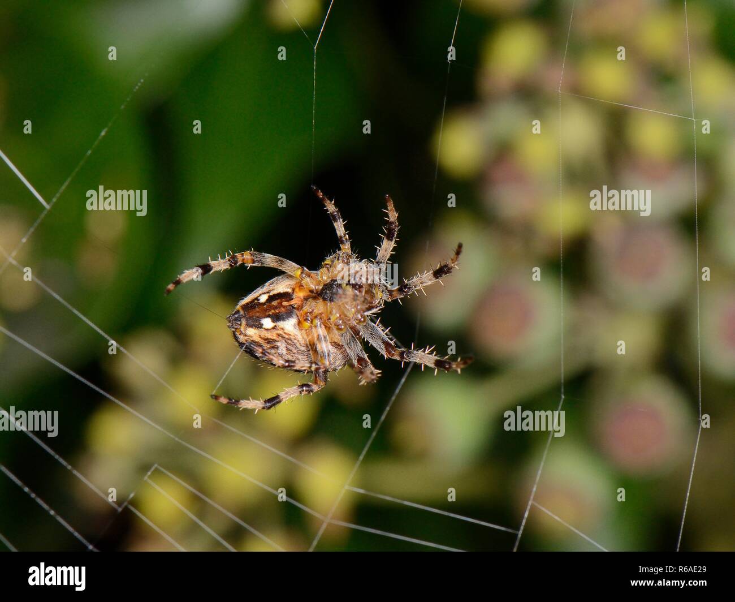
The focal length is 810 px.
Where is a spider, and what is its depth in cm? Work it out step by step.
Location: (322, 312)
Edges: (165, 292), (456, 266)
Size in the image = √((456 − 165)² + (292 − 266)²) = 292 px
True size ≈ 2.4 cm
Distance from the camera = focal length × true size / size in the image = 810 × 2.4 / 292 = 6.7 cm
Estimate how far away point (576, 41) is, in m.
0.064
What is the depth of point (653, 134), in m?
0.060
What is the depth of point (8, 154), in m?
0.069
